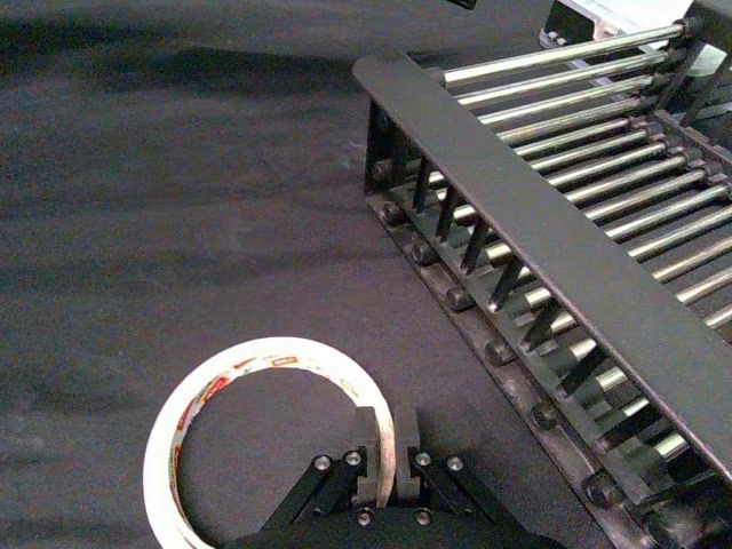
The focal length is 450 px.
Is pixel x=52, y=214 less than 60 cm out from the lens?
Yes

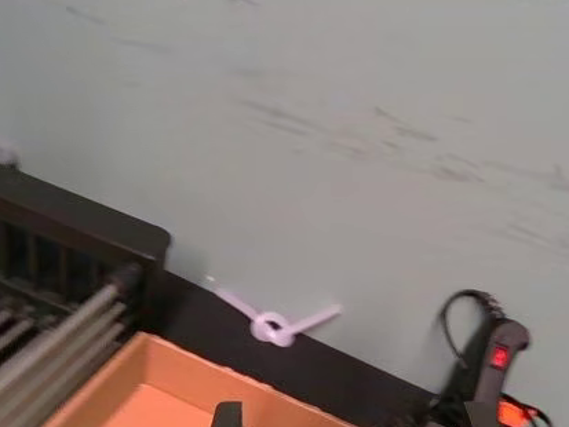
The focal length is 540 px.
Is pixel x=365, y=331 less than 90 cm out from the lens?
Yes

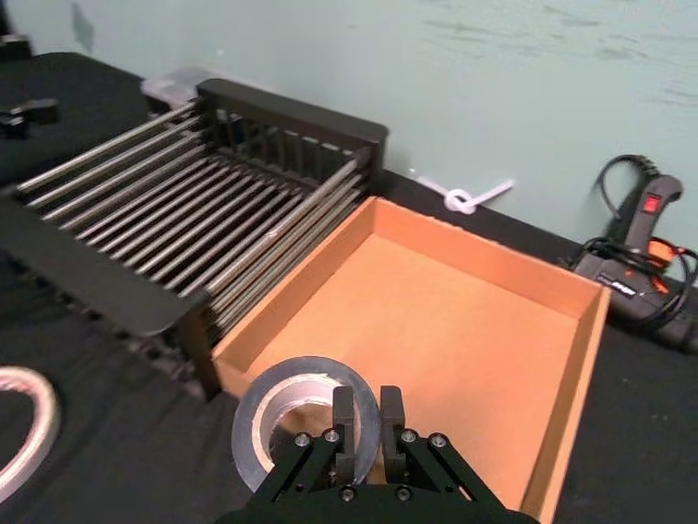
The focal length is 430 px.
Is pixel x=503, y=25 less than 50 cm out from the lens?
Yes

